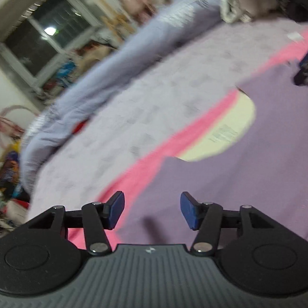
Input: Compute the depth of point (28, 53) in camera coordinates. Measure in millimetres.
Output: I'd estimate 1954 mm.
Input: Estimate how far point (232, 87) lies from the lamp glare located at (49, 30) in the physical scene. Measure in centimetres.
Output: Approximately 308.3 cm.
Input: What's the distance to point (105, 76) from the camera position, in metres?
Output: I'd say 0.673 m.
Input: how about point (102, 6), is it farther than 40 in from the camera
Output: Yes
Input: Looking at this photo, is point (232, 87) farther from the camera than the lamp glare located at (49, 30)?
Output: No
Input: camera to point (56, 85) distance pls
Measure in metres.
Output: The depth is 2.222 m.
